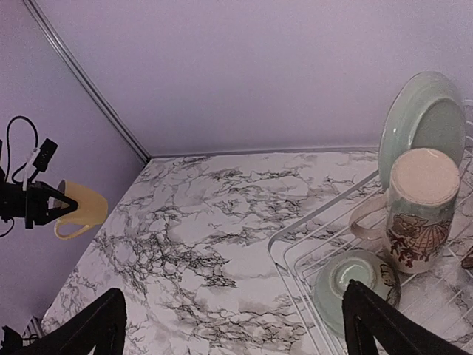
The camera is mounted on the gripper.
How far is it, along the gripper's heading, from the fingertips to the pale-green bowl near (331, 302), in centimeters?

About 9.4 cm.

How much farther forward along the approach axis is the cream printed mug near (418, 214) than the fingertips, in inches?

About 3.6 in.

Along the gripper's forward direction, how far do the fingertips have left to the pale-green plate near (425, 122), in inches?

About 7.0 in.

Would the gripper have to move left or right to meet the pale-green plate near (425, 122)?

Right.

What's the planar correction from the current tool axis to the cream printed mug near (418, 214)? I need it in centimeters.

Right: 17.2 cm, down: 2.6 cm.

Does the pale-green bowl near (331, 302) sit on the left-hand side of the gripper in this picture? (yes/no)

No.

